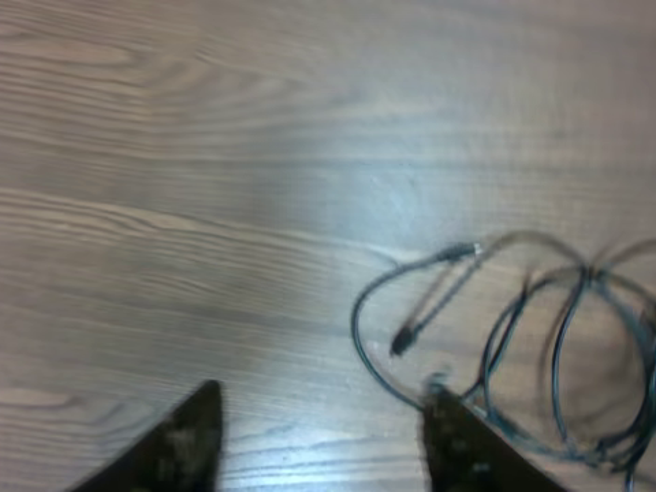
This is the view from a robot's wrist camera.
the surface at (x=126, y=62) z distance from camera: 35.0cm
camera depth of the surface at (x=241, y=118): 35.9cm
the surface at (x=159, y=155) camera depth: 35.7cm
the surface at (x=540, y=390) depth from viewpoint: 39.1cm
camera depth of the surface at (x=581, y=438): 39.7cm
